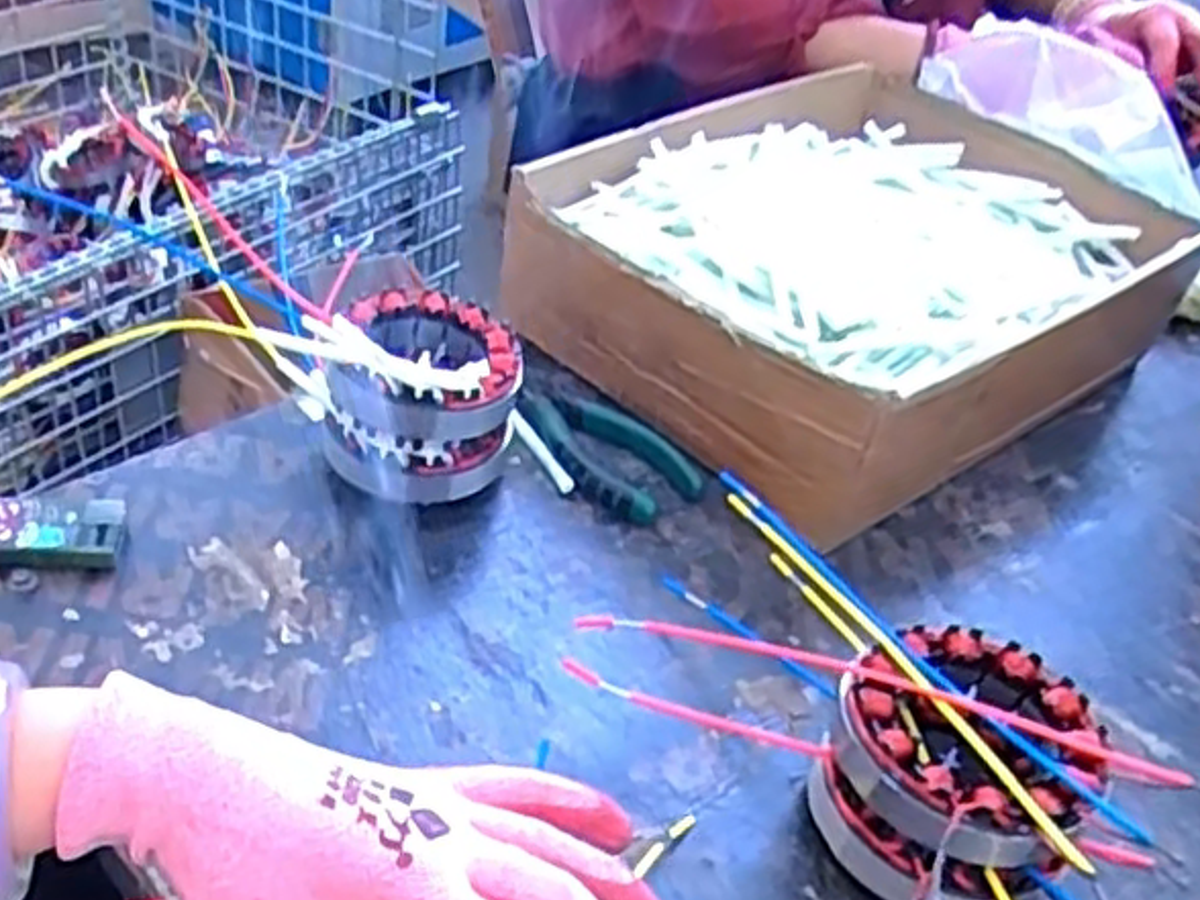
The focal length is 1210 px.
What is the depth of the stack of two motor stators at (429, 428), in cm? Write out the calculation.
Edge pixels: (423, 288), (423, 507)
Actual span: about 10.2 cm
Apparent span = 507 - 288 = 219 px
Depth = focal length * actual span / apparent span = 1210 * 10.2 / 219 = 56.4 cm
